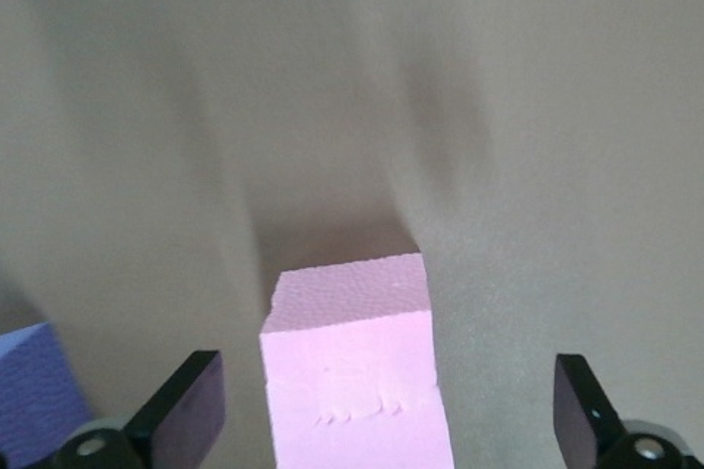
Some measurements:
<question>the move, not forward, that aims the claw at the purple block near (21, 405)?
[a] right by 14.0 cm, up by 2.8 cm
[b] right by 14.0 cm, down by 2.8 cm
[c] left by 14.0 cm, down by 2.8 cm
[d] left by 14.0 cm, up by 2.8 cm</question>
<answer>c</answer>
<question>Estimate how far the pink block near (359, 424) sits to the left or right of the gripper tips. Answer in cm.</question>
<answer>left by 0.9 cm</answer>
<question>how far ahead along the gripper direction is the purple block near (21, 405)
[a] 4.1 cm
[b] 30.7 cm
[c] 15.7 cm
[d] 8.0 cm</question>
<answer>a</answer>
<question>How much up or down, in end-effector terms, separates the jaws' aim from the pink block near (359, 424) in cm?</question>
<answer>down by 1.5 cm</answer>
